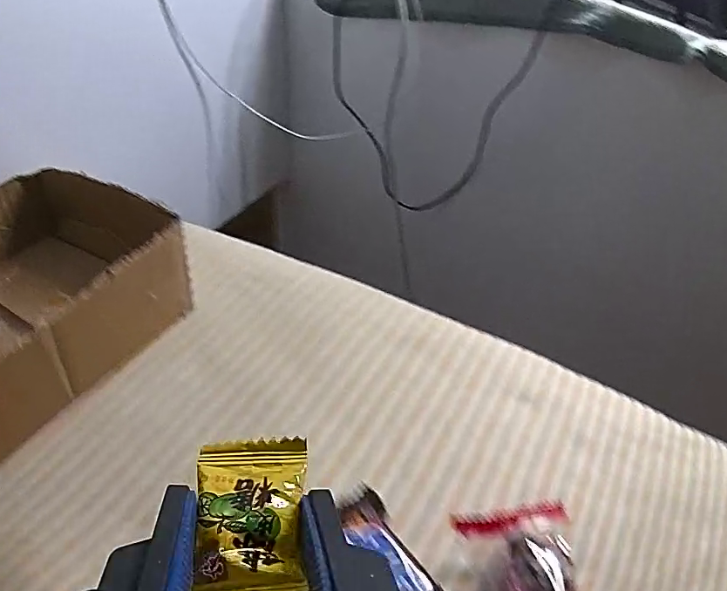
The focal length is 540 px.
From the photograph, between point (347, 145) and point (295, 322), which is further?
point (347, 145)

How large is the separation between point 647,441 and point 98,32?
0.50 meters

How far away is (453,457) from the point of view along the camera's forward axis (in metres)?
0.25

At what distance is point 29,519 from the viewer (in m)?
0.19

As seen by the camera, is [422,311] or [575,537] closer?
[575,537]

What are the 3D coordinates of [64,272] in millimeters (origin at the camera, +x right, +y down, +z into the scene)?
(-204, -21, 330)

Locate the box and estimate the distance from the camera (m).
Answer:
(115,315), 0.254 m

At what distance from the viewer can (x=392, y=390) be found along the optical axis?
0.28 metres

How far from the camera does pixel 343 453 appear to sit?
0.807 feet

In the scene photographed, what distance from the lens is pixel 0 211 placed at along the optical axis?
12.77 inches

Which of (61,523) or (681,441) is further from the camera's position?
(681,441)

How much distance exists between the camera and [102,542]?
0.19 meters

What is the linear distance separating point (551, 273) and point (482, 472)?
43.6 cm

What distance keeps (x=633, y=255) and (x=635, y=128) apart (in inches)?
5.73

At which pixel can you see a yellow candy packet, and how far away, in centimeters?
[249, 536], 10.8 centimeters

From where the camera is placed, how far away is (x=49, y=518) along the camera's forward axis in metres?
0.20

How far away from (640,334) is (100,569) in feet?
2.05

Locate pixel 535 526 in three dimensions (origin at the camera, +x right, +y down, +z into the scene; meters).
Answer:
(0.078, 0.094, 0.206)

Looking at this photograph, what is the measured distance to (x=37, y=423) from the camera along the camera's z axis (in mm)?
227
